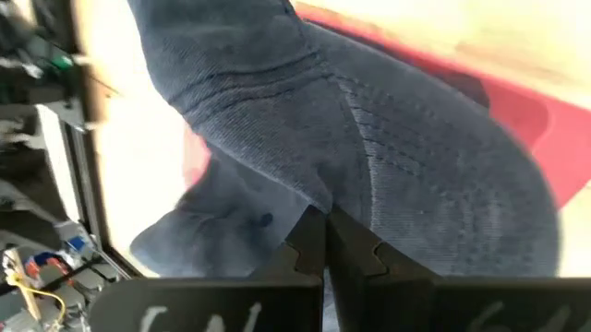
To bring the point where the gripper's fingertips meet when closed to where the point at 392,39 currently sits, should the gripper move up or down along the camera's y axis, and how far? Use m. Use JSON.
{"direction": "up", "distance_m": 0.108}

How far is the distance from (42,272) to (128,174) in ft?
9.816

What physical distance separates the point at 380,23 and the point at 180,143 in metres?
0.280

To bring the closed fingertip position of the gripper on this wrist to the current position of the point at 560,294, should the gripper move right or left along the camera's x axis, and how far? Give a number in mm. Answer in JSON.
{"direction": "right", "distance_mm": 20}

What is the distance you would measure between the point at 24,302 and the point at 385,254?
3006 millimetres

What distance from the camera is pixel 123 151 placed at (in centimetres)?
46.5

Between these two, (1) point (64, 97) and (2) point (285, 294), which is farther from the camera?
(1) point (64, 97)

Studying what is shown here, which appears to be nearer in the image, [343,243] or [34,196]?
[343,243]

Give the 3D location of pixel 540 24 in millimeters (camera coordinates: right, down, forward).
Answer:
(134, -80, 163)

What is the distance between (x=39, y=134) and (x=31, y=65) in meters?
0.196

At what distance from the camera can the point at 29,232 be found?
0.987 feet

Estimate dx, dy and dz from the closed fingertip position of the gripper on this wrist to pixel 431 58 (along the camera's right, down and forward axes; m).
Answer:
(0.078, -0.092, 0.087)

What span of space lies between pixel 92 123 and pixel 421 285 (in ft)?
1.851

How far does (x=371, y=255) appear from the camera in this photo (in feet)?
0.223

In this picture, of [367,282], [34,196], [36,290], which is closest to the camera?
[367,282]

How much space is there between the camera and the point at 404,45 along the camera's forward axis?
0.202m

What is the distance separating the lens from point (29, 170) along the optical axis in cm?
28.7

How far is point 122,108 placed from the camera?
425 millimetres

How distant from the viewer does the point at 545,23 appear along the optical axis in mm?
162

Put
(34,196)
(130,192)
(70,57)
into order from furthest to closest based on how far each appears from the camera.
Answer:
(130,192)
(70,57)
(34,196)

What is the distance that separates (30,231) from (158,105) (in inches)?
7.42

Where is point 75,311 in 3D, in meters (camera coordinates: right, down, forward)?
(-1.787, 1.143, 2.371)

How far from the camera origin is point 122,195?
51.6 cm

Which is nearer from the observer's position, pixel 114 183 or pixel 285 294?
pixel 285 294

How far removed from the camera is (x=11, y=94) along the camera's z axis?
395 millimetres

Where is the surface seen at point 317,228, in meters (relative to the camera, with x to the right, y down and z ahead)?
(0.005, 0.017, 0.084)

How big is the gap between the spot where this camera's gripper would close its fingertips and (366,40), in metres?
0.157
